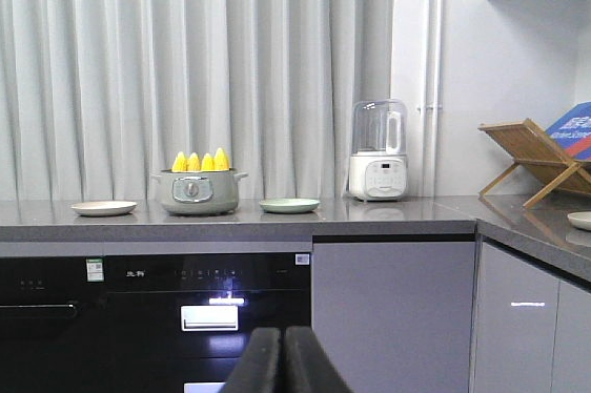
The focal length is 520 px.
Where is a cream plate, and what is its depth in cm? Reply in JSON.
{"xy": [278, 205], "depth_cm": 160.5}
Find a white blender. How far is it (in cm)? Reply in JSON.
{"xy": [379, 163], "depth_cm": 185.6}
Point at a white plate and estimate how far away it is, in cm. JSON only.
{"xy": [96, 209], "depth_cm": 157.5}
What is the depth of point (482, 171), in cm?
208.1
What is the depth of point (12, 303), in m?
1.498
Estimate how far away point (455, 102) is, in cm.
202.5
